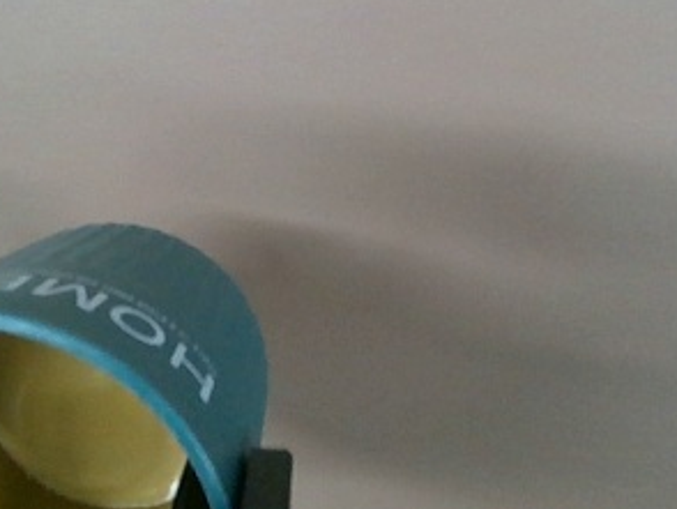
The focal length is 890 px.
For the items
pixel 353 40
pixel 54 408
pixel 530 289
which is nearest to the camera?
pixel 54 408

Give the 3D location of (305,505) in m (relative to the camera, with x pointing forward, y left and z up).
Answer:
(0.340, 0.013, -0.093)

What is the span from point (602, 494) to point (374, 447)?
85mm

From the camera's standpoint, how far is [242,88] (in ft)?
0.965

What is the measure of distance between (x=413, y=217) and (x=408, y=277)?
2.2 centimetres

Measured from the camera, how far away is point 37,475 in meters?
0.210

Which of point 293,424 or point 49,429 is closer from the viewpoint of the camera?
point 49,429

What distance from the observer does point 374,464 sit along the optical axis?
33.5cm

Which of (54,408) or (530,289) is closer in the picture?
(54,408)

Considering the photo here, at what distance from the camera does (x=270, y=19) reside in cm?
28.7

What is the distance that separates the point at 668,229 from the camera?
1.010 ft

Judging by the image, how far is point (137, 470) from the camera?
21.0cm

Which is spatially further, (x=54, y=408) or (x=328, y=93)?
(x=328, y=93)

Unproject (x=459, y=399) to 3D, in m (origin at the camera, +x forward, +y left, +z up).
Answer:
(0.327, -0.043, -0.051)

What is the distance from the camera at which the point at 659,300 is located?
1.035 ft

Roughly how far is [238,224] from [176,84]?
53 millimetres

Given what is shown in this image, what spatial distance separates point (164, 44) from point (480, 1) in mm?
105

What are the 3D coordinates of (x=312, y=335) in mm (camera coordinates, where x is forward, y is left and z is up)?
(320, 10, -28)

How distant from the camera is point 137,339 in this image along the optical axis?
0.140 metres

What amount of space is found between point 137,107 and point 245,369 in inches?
6.04

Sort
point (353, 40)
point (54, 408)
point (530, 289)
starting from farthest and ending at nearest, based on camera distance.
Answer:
point (530, 289)
point (353, 40)
point (54, 408)

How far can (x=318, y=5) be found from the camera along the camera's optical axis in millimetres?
286

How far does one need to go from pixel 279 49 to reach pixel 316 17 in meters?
0.016
